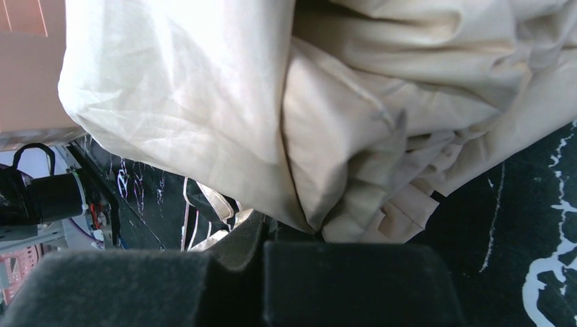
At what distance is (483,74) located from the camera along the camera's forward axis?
0.239 feet

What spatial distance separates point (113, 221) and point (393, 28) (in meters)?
0.397

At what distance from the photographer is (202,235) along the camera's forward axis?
8.68 inches

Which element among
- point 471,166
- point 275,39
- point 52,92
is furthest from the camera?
point 52,92

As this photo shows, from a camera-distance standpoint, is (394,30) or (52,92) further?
(52,92)

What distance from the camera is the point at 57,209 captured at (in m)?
0.379

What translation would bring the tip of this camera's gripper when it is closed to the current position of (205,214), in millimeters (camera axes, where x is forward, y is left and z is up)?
(62, 52, -17)

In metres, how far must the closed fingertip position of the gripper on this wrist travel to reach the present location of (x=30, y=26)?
0.293

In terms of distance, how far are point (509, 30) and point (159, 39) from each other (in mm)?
89

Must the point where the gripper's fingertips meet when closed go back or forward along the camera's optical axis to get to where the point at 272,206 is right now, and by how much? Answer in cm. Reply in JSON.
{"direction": "back", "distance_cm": 6.0}

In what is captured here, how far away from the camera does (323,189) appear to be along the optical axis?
81 millimetres

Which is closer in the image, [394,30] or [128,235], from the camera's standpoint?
[394,30]

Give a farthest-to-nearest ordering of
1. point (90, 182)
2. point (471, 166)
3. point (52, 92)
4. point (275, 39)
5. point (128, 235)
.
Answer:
point (90, 182)
point (128, 235)
point (52, 92)
point (471, 166)
point (275, 39)

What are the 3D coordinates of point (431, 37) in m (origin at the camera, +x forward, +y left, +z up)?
(0.071, -0.035, 0.031)

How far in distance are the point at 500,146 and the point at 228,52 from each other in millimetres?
80

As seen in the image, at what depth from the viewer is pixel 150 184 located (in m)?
0.272

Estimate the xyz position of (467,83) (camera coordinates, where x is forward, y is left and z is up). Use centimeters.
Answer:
(7.5, -4.6, 2.1)

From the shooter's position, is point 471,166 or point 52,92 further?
point 52,92

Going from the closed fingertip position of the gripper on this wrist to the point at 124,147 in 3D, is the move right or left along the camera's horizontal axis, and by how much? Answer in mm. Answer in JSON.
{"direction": "left", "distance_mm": 52}

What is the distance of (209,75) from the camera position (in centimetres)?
7.9

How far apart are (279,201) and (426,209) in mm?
52

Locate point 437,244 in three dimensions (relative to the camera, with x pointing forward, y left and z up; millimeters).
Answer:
(105, -54, -28)

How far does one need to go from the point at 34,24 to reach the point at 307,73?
0.324 m

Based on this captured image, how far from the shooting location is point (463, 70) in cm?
7.3

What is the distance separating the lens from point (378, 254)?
33 mm

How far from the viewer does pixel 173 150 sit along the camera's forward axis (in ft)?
0.311

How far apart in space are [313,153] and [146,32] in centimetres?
5.8
